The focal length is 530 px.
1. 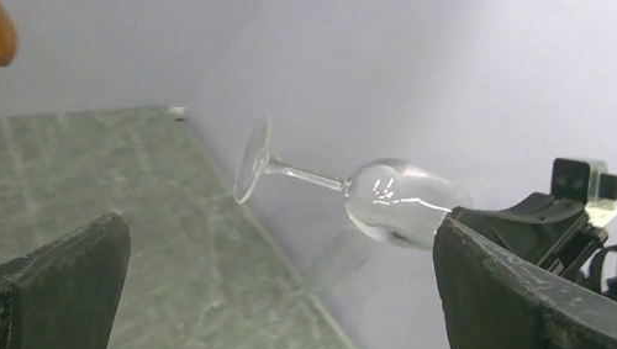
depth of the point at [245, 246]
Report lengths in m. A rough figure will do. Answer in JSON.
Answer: {"estimate_m": 0.91}
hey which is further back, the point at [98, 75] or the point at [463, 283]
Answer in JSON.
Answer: {"estimate": "point at [98, 75]"}
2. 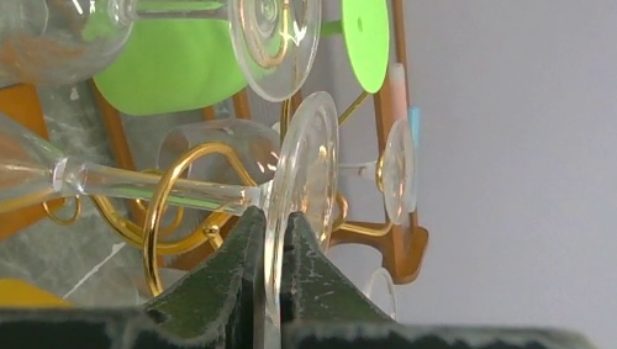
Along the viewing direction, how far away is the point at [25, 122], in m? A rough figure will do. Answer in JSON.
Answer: {"estimate_m": 0.46}
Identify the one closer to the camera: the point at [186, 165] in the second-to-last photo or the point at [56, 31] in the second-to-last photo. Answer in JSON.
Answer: {"estimate": "point at [56, 31] in the second-to-last photo"}
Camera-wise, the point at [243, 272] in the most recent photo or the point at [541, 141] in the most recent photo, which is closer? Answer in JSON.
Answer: {"estimate": "point at [243, 272] in the most recent photo"}
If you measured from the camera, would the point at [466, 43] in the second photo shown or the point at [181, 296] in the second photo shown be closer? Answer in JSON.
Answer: {"estimate": "point at [181, 296] in the second photo shown"}
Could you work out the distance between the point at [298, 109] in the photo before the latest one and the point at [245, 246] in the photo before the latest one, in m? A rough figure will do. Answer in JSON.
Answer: {"estimate_m": 0.26}
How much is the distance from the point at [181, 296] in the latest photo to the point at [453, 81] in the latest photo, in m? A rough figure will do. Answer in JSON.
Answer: {"estimate_m": 0.64}
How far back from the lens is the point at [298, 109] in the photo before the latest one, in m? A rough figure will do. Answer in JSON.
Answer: {"estimate_m": 0.95}
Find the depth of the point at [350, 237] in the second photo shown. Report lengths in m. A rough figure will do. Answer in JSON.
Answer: {"estimate_m": 0.68}
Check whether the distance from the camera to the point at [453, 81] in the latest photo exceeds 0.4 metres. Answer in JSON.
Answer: {"estimate": true}
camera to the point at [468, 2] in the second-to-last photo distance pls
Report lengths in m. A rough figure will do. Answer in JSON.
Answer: {"estimate_m": 0.78}
